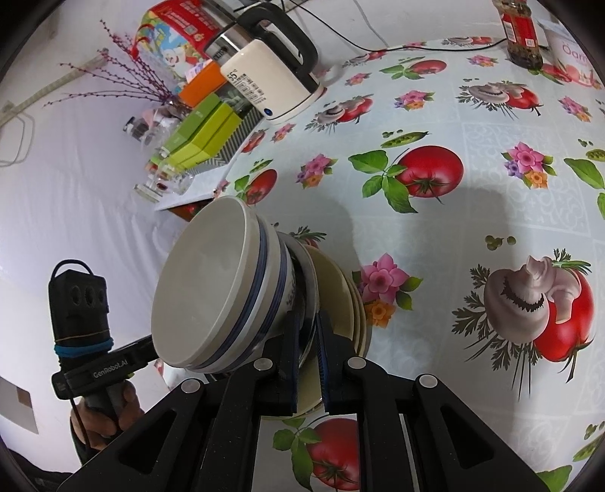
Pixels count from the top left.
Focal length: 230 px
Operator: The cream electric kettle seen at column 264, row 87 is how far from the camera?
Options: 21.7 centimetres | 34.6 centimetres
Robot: 34.6 centimetres
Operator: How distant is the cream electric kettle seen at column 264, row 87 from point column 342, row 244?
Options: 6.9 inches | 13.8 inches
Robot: 13.8 inches
